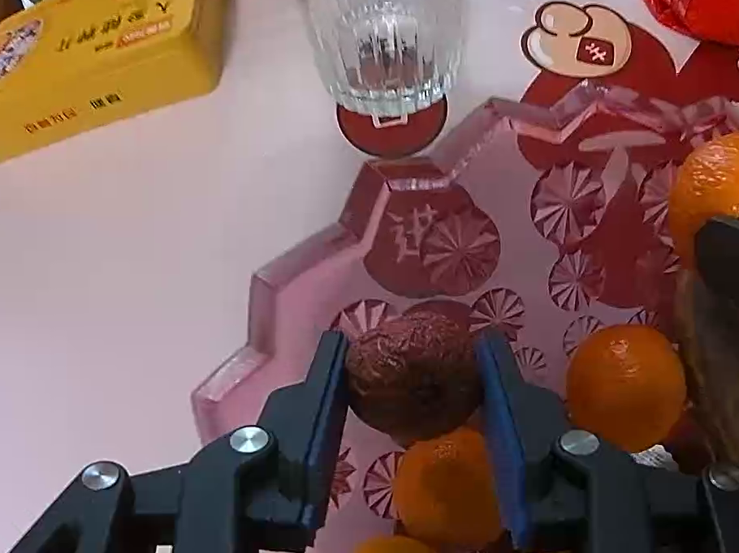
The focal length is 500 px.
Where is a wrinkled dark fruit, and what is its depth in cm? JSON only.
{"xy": [412, 387], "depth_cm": 10.4}
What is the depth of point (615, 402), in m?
0.140
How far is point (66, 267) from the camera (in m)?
0.219
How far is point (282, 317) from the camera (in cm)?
13.6
